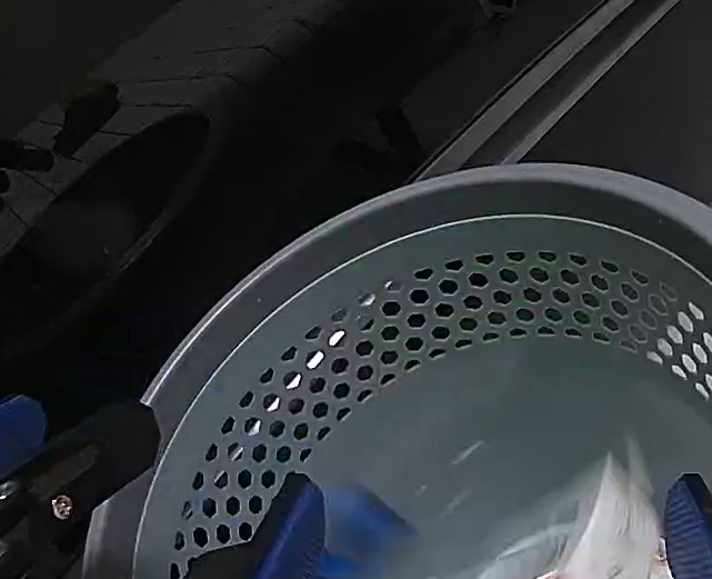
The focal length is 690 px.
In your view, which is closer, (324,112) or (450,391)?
(450,391)

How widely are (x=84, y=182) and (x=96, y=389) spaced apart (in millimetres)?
109

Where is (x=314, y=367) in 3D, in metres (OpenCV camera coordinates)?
(-0.020, 0.037, 0.325)

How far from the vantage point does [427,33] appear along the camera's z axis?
0.402 metres

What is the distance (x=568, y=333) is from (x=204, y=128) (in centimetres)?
21.0

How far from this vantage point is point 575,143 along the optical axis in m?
0.514

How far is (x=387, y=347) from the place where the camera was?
33.2cm

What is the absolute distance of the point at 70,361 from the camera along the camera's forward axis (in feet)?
1.108

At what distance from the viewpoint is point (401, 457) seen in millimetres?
348

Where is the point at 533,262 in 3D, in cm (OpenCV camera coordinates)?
(7.5, -1.2, 28.2)

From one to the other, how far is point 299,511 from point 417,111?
345 millimetres

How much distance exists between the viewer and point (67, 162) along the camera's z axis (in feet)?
1.013

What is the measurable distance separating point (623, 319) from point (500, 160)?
0.739 feet

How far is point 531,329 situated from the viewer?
1.024 ft

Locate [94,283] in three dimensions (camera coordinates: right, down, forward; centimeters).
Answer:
(-13.6, -0.4, 33.5)

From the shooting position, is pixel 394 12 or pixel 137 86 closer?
pixel 137 86

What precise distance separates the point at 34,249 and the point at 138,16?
12.2 cm

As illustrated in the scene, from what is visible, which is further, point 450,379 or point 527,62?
point 527,62

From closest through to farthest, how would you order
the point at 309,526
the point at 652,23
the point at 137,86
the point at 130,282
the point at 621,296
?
1. the point at 309,526
2. the point at 621,296
3. the point at 137,86
4. the point at 130,282
5. the point at 652,23

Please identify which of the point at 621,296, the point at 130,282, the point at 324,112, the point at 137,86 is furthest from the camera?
the point at 324,112

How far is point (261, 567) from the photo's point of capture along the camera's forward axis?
0.091 meters

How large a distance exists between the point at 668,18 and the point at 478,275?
0.406 m

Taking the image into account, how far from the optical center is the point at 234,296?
0.979 ft
